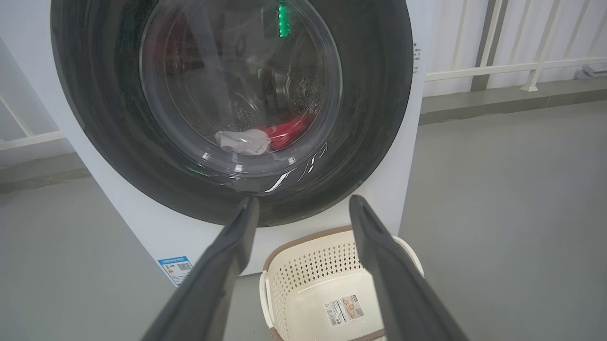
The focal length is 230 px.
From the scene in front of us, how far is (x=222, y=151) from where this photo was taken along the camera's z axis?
489 mm

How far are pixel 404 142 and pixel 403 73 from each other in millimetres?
159

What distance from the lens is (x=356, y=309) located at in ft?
1.781

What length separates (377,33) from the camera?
31.3 centimetres

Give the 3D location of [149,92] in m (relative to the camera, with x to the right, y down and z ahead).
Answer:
(-0.247, -0.146, 0.364)

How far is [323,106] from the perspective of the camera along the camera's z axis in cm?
43.9

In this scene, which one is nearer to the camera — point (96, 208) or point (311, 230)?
point (311, 230)

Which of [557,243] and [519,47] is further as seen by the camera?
[519,47]

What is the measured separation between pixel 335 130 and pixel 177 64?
0.293 m

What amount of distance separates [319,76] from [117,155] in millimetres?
359

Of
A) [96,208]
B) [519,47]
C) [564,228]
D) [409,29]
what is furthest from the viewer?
[519,47]

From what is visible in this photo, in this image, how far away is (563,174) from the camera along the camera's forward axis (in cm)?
85.3

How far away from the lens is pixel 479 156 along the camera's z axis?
102.7 centimetres

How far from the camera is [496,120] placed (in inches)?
51.62

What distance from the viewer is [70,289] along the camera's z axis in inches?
26.18

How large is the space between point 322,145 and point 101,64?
1.160ft

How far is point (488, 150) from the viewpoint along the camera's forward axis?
41.33 inches

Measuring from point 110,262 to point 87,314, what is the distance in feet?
0.573

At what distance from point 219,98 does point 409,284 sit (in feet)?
1.568

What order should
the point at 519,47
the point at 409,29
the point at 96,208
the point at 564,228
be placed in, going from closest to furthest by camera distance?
the point at 409,29, the point at 564,228, the point at 96,208, the point at 519,47

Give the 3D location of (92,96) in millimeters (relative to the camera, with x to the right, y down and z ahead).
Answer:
(-299, -123, 315)

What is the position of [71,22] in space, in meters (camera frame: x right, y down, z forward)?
(-0.286, -0.200, 0.264)

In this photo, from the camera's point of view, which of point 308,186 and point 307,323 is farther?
point 307,323
